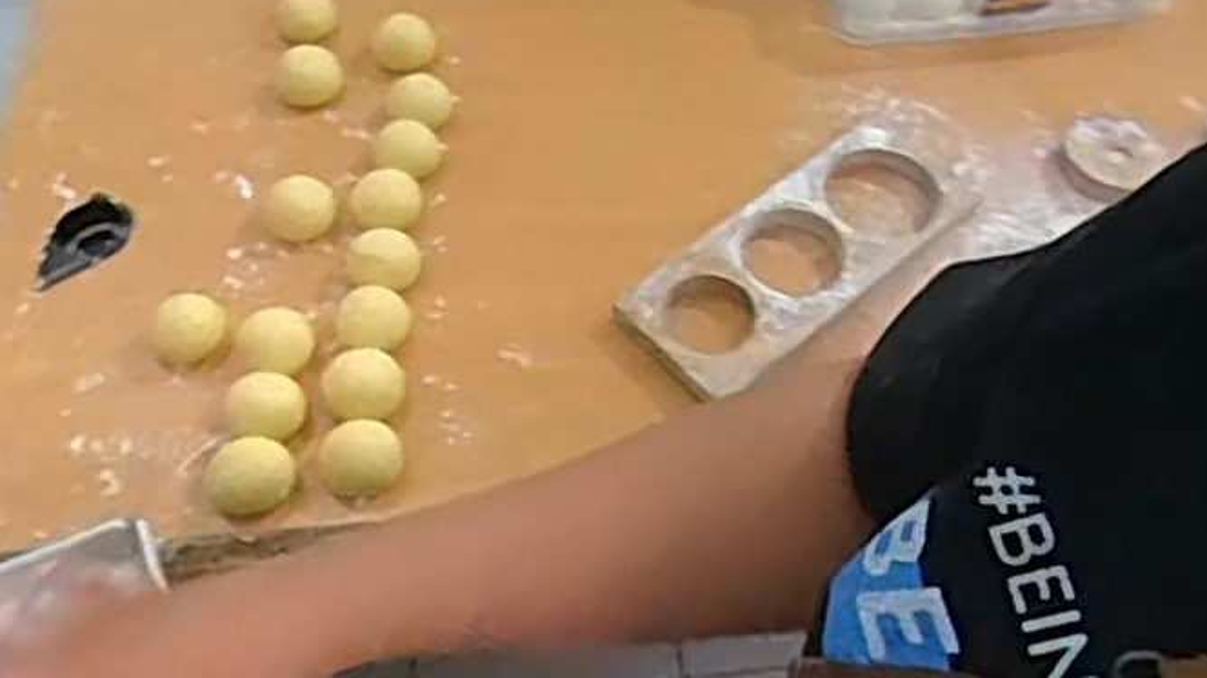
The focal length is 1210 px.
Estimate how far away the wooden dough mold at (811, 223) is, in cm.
79.9
